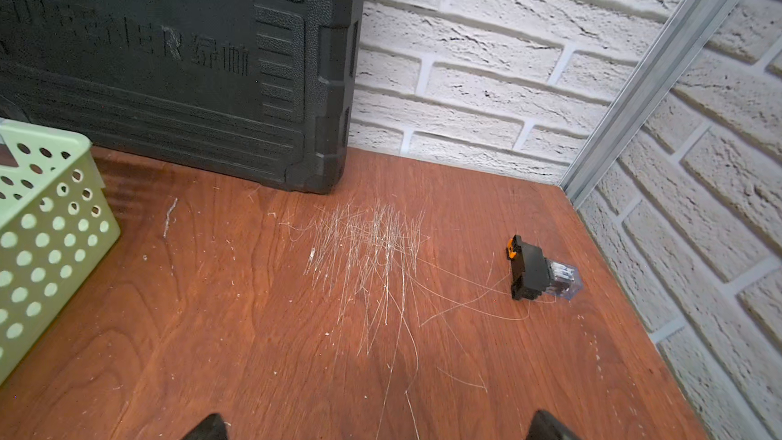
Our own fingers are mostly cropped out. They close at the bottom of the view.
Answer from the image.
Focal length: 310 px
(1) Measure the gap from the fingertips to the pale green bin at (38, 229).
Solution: Close to 9.6 in.
